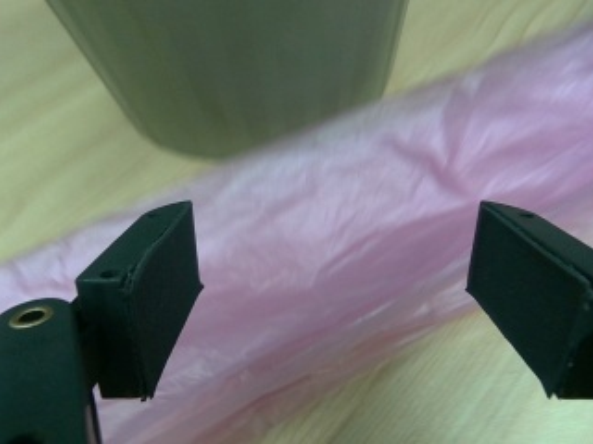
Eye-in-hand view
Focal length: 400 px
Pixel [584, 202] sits 172 mm from the camera.
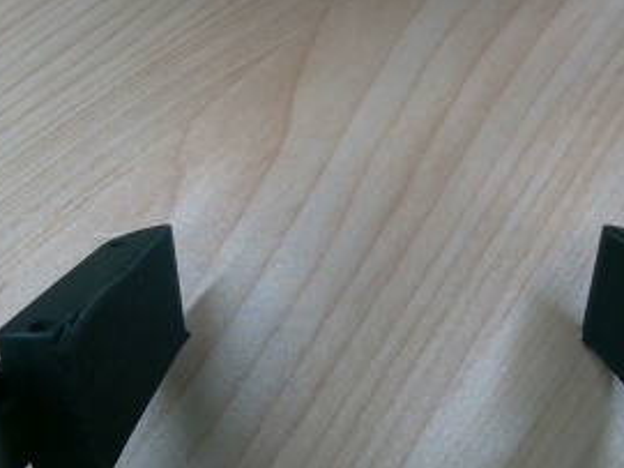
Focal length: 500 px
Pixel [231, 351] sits 99 mm from the camera.
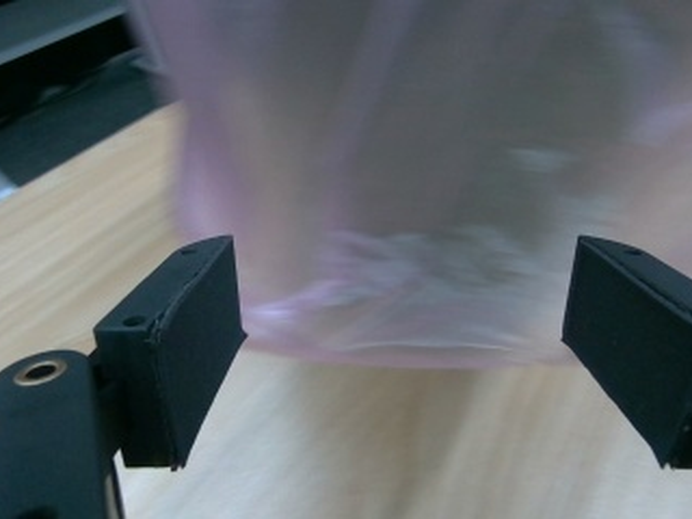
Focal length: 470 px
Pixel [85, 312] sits 277 mm from the camera.
